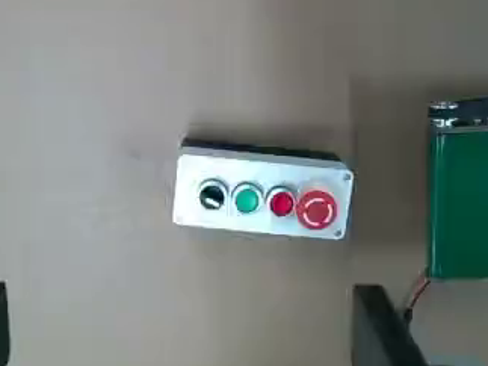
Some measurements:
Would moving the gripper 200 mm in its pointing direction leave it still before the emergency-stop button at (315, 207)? Yes
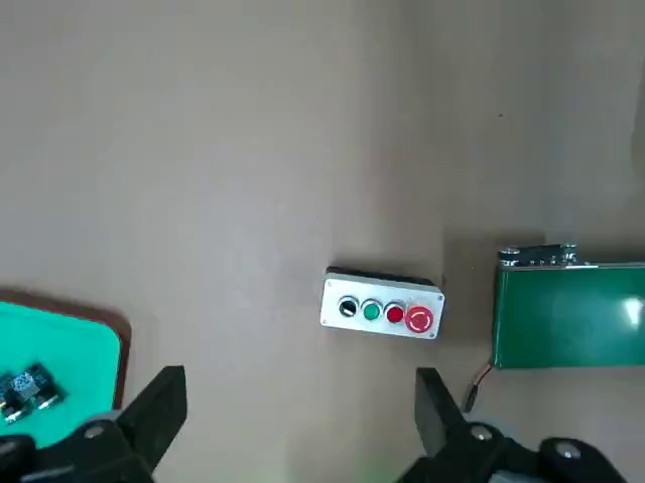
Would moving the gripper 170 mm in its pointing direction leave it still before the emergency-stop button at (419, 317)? Yes
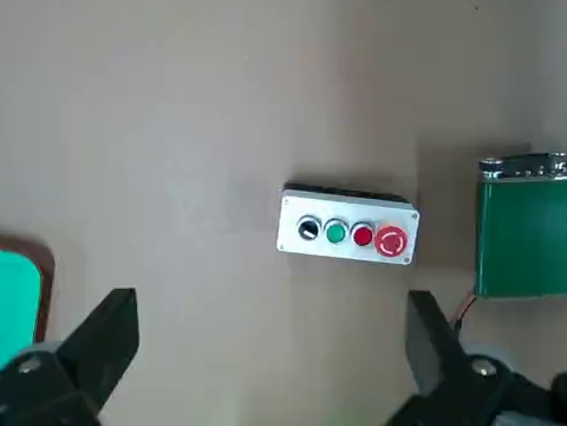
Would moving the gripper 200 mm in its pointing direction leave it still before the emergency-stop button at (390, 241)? Yes
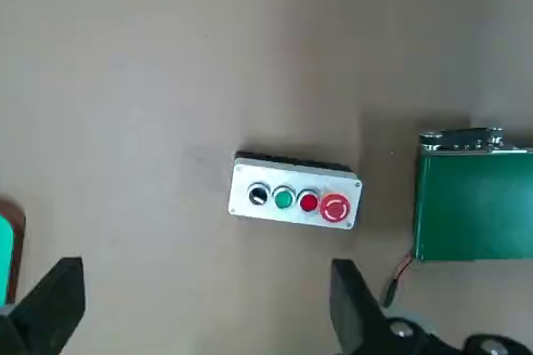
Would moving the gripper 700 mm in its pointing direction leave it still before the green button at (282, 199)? No
